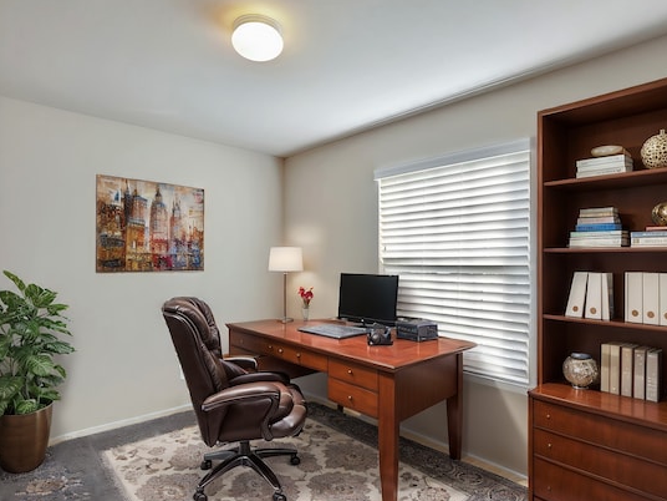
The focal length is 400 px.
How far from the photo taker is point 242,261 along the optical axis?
4003 mm

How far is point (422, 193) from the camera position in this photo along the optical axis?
3050mm

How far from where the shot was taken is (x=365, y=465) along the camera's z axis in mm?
2593

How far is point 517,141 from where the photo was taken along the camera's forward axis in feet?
8.15

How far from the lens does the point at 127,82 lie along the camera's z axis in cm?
254

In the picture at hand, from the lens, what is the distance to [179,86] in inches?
102

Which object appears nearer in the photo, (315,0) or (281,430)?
(315,0)

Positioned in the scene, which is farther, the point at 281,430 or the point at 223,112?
the point at 223,112

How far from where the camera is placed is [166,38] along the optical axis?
202 centimetres

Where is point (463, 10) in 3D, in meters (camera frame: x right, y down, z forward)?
(0.58, -1.06, 1.81)

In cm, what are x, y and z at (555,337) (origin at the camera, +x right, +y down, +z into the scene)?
(123, 48, 225)

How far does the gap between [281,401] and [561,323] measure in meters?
1.65

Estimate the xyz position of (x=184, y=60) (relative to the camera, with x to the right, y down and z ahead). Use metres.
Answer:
(-0.82, -1.05, 2.25)

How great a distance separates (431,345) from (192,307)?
147 cm

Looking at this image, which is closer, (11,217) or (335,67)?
(335,67)

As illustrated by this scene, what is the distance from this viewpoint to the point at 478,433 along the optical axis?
266cm

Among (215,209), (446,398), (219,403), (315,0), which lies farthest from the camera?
(215,209)

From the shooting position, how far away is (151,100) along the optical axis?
9.24 feet

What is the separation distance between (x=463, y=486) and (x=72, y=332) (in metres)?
2.90

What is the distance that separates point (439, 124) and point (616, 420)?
81.5 inches

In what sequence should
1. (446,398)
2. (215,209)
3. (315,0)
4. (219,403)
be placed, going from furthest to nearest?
1. (215,209)
2. (446,398)
3. (219,403)
4. (315,0)

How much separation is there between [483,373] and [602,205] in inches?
48.7

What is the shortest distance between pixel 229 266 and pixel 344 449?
6.47 feet
